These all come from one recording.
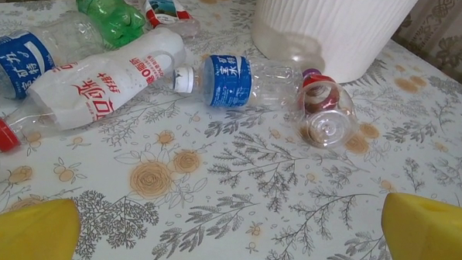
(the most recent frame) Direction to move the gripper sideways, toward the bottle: left.
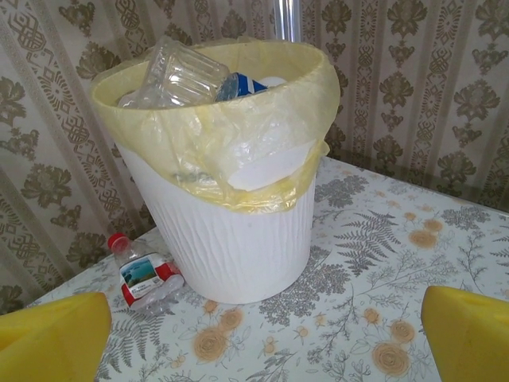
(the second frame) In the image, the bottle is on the left.
